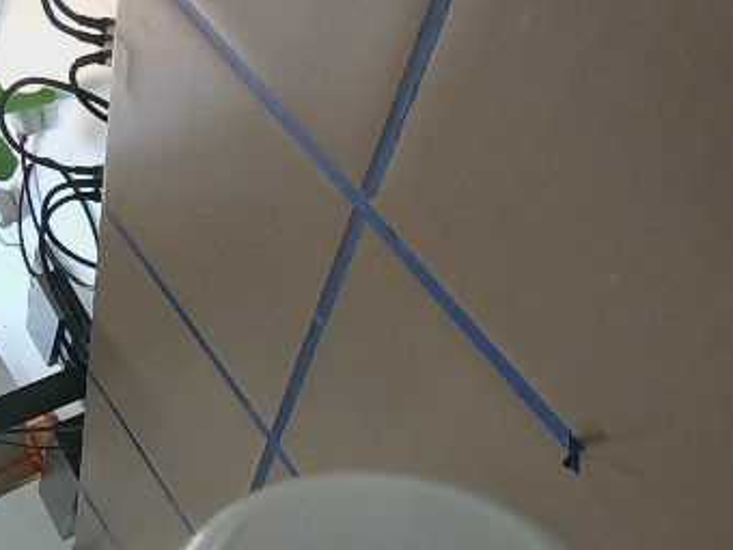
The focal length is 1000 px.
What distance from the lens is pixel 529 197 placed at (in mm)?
406

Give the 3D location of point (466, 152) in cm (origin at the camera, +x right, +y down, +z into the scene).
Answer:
(4.2, -5.2, 42.4)

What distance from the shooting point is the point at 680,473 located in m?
0.399

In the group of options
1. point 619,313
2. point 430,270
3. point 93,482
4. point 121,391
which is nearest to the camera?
point 619,313

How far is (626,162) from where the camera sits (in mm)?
363

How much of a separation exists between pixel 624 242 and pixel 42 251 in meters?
0.871

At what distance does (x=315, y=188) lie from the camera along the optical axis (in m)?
0.525

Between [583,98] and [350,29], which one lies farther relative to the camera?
[350,29]

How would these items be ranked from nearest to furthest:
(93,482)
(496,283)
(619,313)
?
(619,313) → (496,283) → (93,482)

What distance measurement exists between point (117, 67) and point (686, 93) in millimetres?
431

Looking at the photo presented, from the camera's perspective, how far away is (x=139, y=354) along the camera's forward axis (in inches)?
32.67

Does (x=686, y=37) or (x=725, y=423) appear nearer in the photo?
(x=686, y=37)

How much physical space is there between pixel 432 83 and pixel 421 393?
16.9cm

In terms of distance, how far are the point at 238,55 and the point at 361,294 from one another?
14.6 cm

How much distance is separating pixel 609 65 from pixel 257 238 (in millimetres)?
288

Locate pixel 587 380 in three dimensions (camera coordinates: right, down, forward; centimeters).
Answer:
(9.1, 4.3, 41.9)

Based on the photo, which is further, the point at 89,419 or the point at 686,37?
the point at 89,419

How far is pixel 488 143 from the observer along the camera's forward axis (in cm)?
41.3

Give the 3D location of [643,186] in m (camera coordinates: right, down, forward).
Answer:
(0.098, -0.031, 0.360)

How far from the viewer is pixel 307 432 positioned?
0.634 m

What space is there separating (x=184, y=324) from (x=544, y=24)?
1.422ft

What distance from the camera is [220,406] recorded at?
0.734m

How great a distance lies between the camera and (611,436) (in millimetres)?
421
